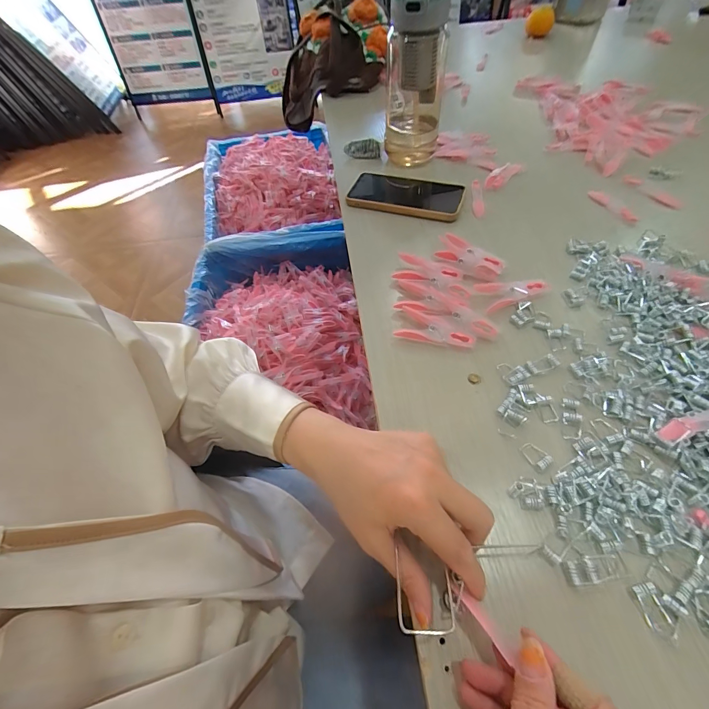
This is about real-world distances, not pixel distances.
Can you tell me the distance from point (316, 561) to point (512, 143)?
0.80 metres

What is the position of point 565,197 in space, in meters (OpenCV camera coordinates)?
(0.284, -0.211, 0.471)

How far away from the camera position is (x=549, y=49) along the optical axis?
86.1cm

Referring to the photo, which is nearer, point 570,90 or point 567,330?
point 567,330

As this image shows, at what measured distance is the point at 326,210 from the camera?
1129 millimetres

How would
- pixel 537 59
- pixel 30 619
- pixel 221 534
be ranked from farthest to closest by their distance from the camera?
pixel 537 59 > pixel 221 534 > pixel 30 619

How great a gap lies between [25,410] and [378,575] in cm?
39.8

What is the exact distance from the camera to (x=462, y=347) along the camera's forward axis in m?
0.34

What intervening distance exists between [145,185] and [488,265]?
2372 mm

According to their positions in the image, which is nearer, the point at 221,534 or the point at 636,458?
the point at 221,534

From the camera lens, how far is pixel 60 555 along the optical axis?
0.513 ft

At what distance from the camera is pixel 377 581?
16.72 inches

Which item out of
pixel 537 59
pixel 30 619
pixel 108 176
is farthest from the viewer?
pixel 108 176

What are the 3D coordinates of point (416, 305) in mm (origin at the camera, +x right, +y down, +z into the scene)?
(65, -52, 370)

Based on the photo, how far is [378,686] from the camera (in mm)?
359

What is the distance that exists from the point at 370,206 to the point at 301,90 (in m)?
0.46

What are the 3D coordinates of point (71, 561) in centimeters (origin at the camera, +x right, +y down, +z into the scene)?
(-12.8, 9.4, 15.9)

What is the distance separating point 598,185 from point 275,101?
242.3 cm

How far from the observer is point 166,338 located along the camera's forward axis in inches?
13.51

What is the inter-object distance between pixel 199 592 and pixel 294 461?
97 millimetres

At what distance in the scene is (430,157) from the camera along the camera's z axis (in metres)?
0.54

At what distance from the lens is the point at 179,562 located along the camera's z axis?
204mm

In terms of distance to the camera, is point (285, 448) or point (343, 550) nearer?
point (285, 448)
